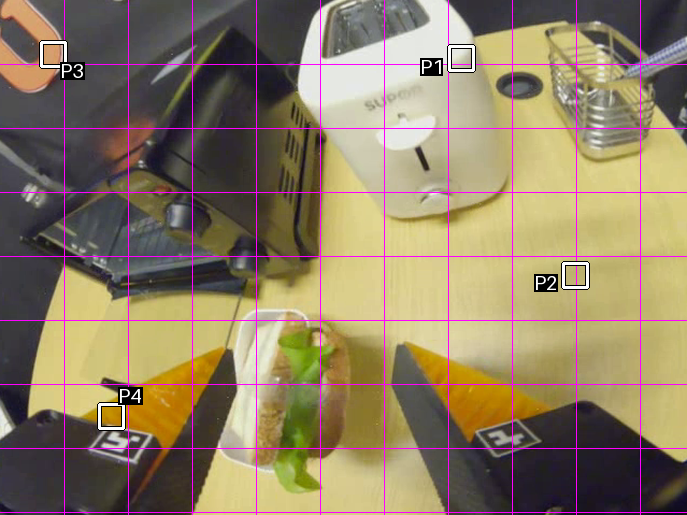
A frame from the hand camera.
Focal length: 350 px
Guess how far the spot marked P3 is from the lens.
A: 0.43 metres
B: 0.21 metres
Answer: A: 0.43 metres
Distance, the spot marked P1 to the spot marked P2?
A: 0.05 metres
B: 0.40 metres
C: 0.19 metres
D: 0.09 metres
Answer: C: 0.19 metres
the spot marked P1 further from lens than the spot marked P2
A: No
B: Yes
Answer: A: No
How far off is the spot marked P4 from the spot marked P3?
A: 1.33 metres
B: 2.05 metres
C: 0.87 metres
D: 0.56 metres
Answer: C: 0.87 metres
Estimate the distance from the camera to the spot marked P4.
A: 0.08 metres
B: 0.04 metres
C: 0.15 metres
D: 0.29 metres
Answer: A: 0.08 metres
